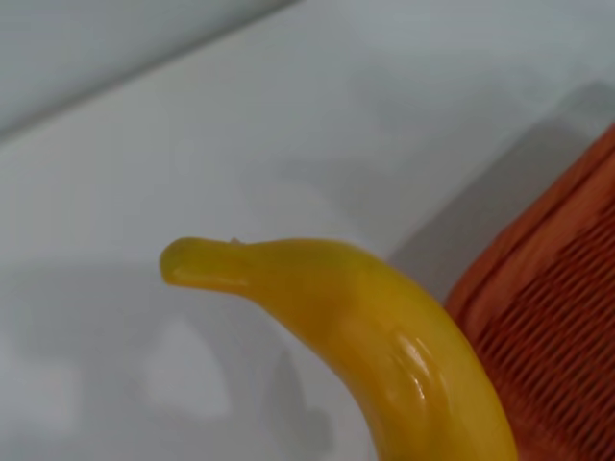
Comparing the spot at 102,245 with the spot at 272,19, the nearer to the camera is the spot at 102,245.
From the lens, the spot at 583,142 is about 454 mm away.
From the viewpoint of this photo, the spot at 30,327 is 346 mm away.
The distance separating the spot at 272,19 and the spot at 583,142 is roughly 258 mm.
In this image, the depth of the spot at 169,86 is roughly 421 mm.
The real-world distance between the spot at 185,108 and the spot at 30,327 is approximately 178 mm.
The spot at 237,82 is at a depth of 432 mm.
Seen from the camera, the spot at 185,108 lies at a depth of 417 mm.
